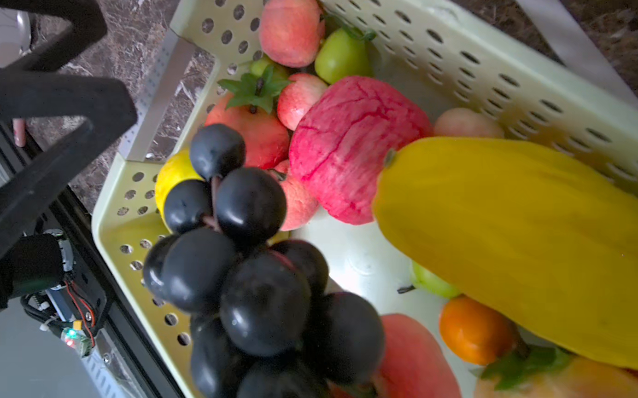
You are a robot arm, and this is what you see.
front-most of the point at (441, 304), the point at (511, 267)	the point at (511, 267)
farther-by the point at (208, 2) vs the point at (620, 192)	5.5 centimeters
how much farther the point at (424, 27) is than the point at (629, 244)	2.8 centimeters
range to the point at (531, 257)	10.1 centimeters
